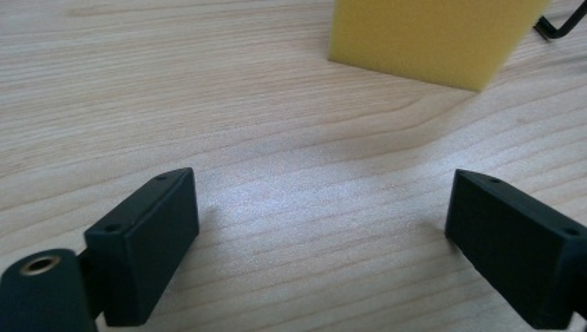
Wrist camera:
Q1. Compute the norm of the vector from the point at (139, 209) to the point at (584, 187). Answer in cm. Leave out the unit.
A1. 14.8

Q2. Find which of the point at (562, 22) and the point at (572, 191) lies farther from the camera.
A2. point at (562, 22)

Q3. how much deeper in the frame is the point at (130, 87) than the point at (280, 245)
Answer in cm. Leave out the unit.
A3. 3.1

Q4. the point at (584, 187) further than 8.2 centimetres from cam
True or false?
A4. True.

